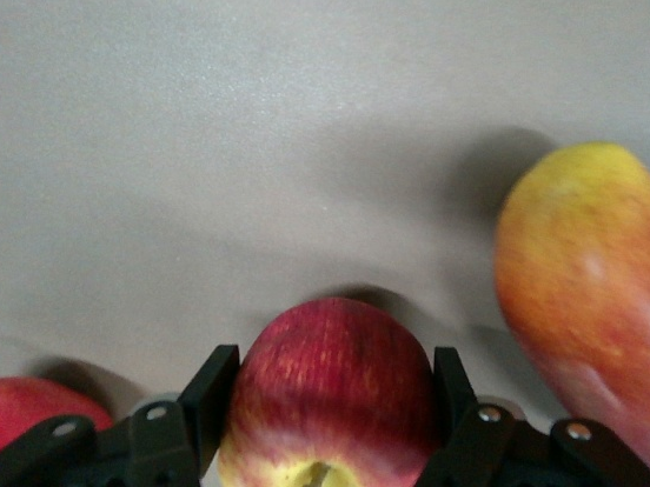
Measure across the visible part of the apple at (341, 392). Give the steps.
True size: about 5.7 cm
Edge pixels: (232, 392), (433, 392)
Apparent size = 433 - 232 = 201 px
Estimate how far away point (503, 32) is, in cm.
15.9
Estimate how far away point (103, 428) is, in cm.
17.8
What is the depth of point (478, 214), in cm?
16.9
